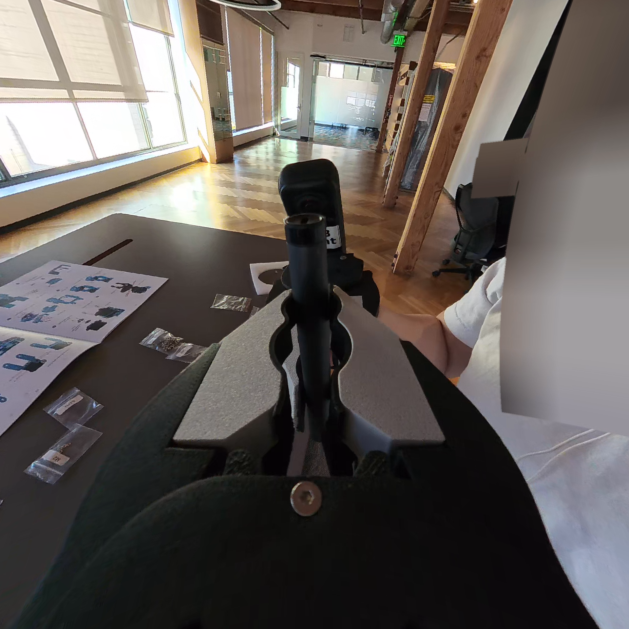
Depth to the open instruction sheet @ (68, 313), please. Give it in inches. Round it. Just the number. 19
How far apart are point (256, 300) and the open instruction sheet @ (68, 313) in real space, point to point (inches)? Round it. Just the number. 14
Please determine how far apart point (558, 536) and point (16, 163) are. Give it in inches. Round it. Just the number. 191
